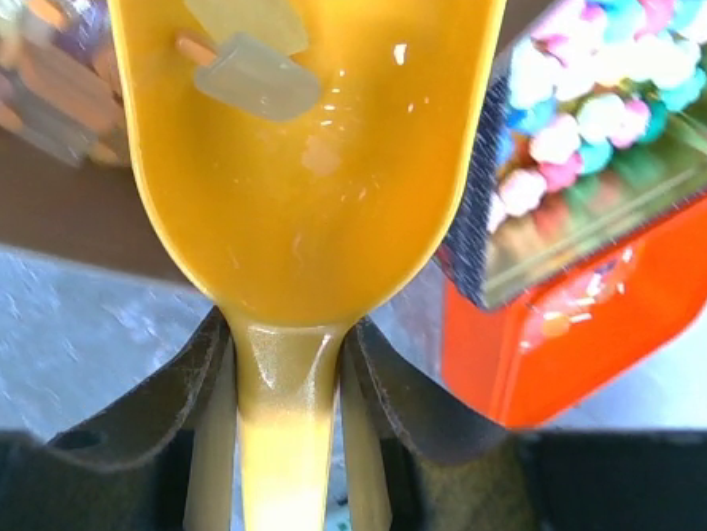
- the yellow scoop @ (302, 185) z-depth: 14.7 centimetres
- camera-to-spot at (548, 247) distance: 30.8 centimetres
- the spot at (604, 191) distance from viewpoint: 32.8 centimetres
